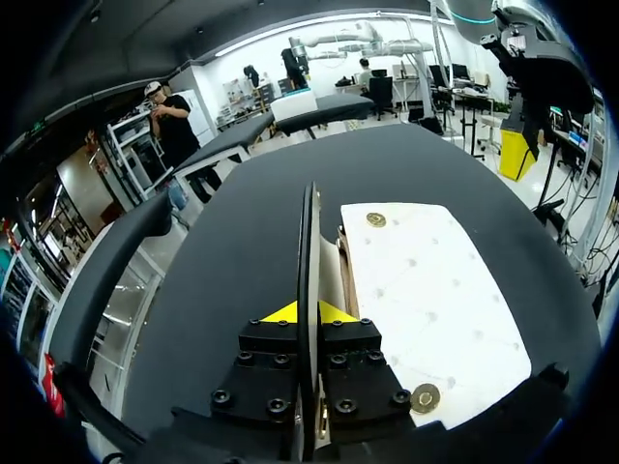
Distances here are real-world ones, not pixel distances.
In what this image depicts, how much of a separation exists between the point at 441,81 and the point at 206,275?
2.69m

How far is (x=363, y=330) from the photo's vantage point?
77mm

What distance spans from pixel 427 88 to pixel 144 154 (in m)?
4.32

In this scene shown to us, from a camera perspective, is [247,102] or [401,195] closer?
[401,195]

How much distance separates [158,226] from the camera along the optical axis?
86.5 cm

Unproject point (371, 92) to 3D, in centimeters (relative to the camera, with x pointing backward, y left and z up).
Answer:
(-328.4, -125.0, 274.6)

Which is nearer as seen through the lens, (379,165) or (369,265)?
(369,265)

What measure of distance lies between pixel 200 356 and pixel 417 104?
230.15 inches

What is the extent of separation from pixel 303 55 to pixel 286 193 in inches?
56.52

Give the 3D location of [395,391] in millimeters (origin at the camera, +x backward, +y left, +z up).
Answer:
(-46, -27, -51)

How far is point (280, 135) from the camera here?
4.57 metres

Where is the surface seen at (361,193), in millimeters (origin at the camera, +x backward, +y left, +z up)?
(-353, -92, 64)

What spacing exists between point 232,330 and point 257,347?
0.573 ft

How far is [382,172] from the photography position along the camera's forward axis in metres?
0.39

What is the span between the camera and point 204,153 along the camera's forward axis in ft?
4.51

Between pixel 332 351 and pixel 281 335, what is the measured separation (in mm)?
22

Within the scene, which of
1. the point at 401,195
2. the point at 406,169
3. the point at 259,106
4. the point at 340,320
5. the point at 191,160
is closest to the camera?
the point at 340,320

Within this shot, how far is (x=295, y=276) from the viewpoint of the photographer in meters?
0.26

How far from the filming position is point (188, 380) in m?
0.17

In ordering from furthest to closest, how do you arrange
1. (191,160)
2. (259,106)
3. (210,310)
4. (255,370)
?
(259,106) > (191,160) > (210,310) > (255,370)

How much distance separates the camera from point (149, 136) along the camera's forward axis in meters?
2.71

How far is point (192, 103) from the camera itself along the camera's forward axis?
380.2cm

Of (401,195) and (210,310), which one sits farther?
(401,195)
